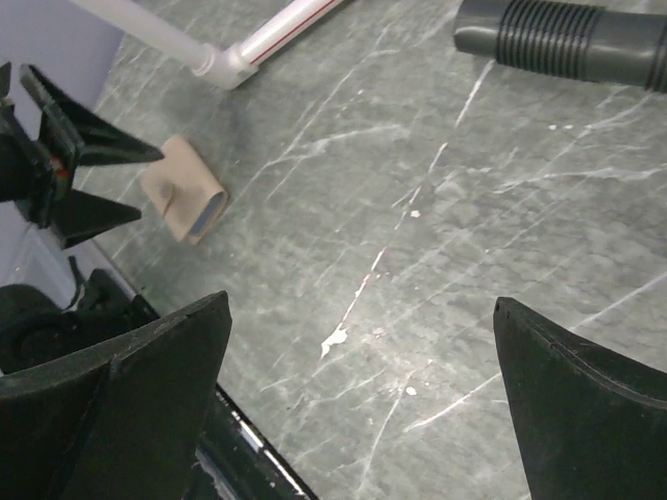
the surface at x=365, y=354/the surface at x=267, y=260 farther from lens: The surface at x=267, y=260
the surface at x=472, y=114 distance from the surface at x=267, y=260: 23.6 cm
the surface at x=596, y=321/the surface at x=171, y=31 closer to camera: The surface at x=596, y=321
